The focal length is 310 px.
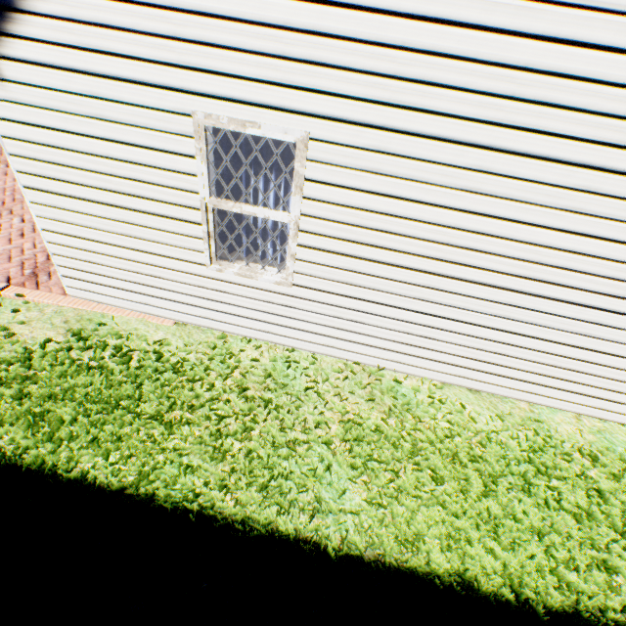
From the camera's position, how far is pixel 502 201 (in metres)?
2.68

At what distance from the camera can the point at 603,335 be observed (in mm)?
3268

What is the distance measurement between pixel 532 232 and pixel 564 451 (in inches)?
101

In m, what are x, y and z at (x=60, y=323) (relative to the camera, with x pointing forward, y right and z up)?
(4.02, -3.25, -0.13)

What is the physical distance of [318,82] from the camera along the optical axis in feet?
7.92

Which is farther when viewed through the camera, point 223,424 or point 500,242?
point 223,424

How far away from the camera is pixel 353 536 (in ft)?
7.98

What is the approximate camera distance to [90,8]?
94.2 inches

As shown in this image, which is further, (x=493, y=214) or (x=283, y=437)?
(x=283, y=437)

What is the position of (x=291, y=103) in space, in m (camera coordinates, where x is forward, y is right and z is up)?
(2.53, -0.17, 1.69)

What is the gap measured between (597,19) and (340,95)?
1.64 meters

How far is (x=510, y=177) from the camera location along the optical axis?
101 inches

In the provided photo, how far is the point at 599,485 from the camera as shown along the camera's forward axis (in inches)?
127

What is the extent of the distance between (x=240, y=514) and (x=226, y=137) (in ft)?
11.1

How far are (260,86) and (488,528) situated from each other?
4.14 metres

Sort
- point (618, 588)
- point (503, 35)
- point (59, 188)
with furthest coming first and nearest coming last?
1. point (59, 188)
2. point (618, 588)
3. point (503, 35)

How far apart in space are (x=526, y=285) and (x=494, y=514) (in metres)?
2.17

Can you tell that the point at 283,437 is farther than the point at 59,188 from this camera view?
No

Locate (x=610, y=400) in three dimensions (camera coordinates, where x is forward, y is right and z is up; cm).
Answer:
(378, 359, -106)

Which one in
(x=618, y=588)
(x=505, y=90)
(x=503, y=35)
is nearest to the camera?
(x=503, y=35)

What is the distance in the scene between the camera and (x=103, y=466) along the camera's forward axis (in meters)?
2.66

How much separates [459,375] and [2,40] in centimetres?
559

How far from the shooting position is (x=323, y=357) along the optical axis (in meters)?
4.18
